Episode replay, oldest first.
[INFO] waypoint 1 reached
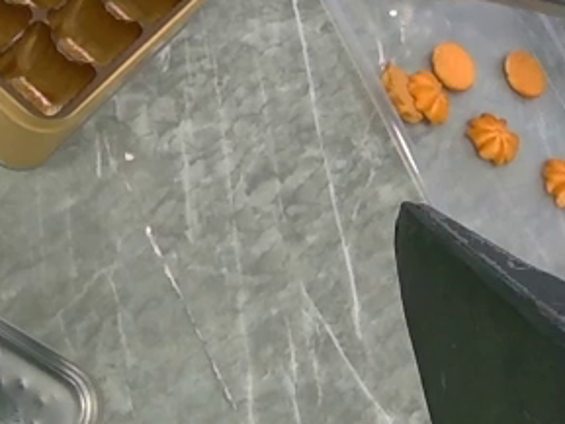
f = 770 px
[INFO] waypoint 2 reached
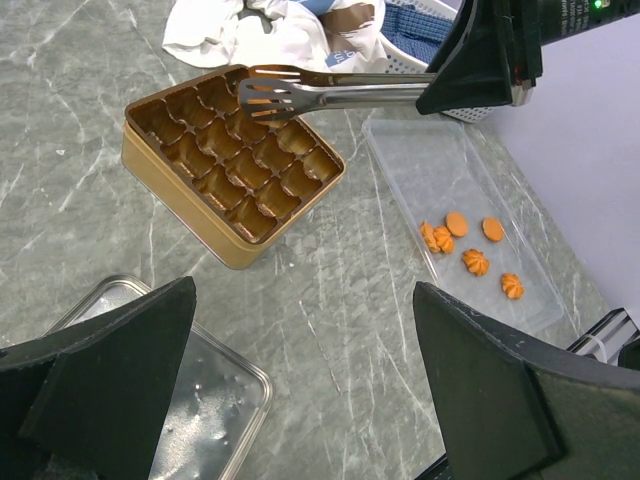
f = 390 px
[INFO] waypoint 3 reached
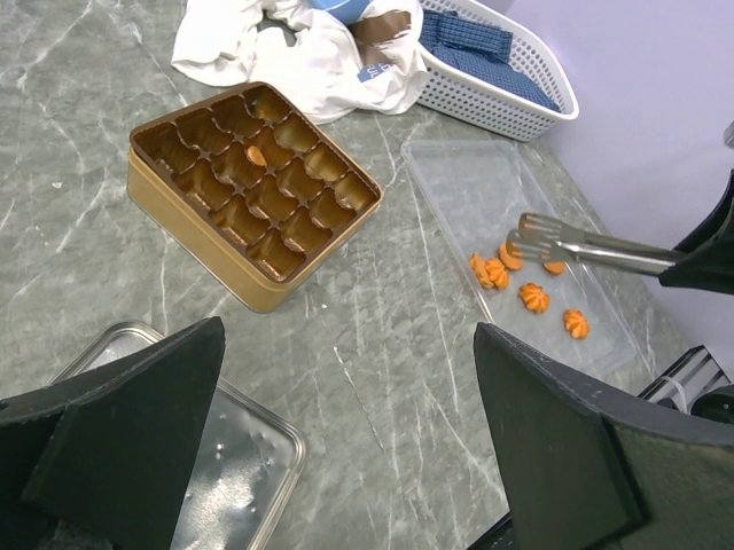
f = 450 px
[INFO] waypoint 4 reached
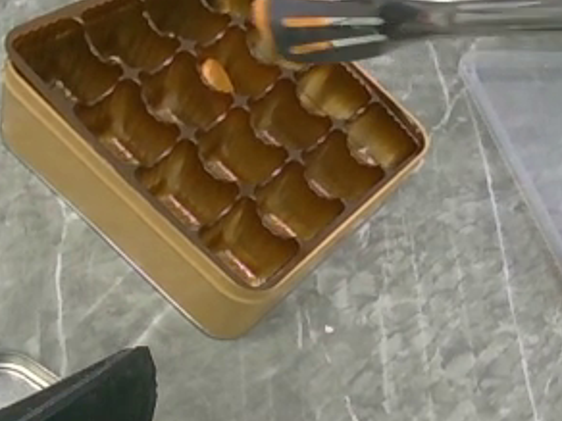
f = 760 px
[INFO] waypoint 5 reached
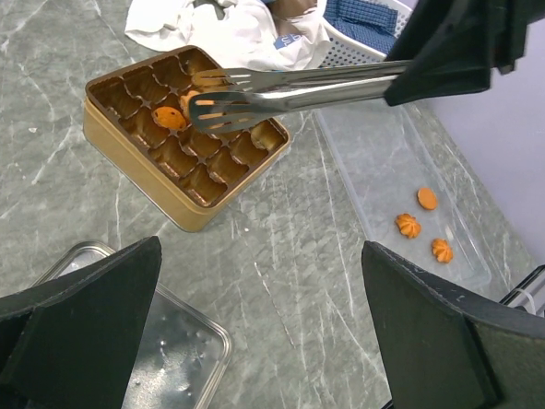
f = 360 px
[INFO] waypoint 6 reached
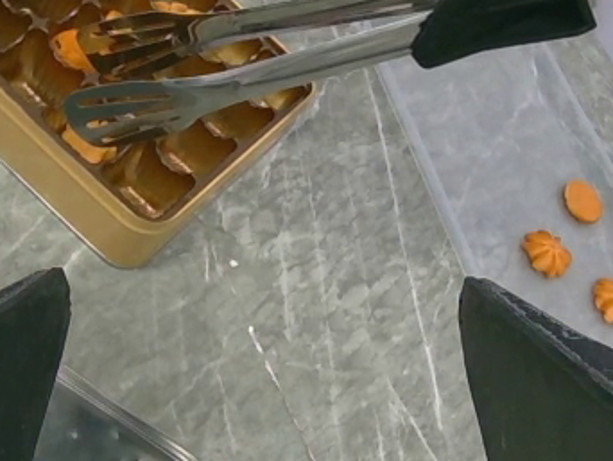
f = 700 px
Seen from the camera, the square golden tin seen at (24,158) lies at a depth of 38.8 cm.
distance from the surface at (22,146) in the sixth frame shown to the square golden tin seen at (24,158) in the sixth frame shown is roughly 1.0 cm
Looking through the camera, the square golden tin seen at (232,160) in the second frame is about 41.3 cm away.
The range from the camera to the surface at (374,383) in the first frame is 46.8 cm.
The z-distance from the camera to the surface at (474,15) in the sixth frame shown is 30.3 cm.
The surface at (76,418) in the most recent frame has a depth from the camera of 36.1 cm.
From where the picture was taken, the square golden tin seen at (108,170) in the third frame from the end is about 38.0 cm away.
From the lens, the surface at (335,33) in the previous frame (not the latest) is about 59.8 cm away.
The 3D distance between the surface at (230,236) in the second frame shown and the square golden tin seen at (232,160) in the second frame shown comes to 9.4 cm.
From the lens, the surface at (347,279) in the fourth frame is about 46.6 cm away.
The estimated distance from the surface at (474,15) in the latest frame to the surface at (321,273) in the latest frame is 22.3 cm.
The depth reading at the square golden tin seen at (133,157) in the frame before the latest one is 37.2 cm.
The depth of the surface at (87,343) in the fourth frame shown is 39.2 cm.
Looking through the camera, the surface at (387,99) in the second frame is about 35.0 cm away.
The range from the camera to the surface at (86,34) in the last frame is 41.9 cm.
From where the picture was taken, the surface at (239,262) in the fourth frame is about 41.8 cm away.
